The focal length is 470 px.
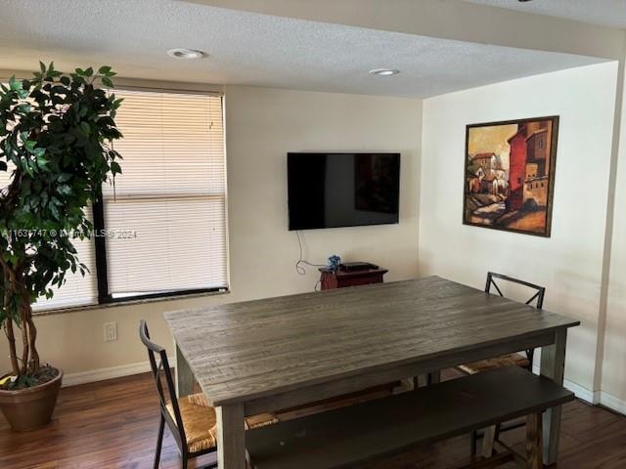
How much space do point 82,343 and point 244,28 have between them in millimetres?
2576

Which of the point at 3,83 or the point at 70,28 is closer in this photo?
the point at 70,28

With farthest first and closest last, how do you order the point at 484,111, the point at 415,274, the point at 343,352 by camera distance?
the point at 415,274
the point at 484,111
the point at 343,352

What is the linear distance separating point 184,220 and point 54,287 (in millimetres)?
1031

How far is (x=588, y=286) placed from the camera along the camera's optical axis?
306 centimetres

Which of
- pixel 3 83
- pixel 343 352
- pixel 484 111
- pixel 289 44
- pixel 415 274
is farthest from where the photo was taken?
pixel 415 274

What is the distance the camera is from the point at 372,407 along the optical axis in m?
2.21

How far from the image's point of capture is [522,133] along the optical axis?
3.39 meters

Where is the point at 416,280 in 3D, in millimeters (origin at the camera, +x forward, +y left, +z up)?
(3125, -689, -310)

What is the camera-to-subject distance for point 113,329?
352 centimetres

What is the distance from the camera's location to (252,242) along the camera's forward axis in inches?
153

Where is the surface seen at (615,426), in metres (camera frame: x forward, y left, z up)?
(2.85, -1.84, -1.17)

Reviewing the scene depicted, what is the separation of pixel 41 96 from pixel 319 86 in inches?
77.2

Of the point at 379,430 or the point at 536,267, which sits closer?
the point at 379,430

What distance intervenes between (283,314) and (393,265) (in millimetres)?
2235

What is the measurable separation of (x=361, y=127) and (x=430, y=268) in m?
1.49

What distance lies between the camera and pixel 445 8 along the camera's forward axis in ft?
7.59

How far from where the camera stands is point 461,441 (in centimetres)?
272

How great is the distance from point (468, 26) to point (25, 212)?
97.7 inches

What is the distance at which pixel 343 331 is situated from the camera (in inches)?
87.2

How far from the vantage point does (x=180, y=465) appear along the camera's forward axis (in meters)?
2.50

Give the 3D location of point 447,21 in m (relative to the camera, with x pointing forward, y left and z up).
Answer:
(2.33, -0.67, 1.06)
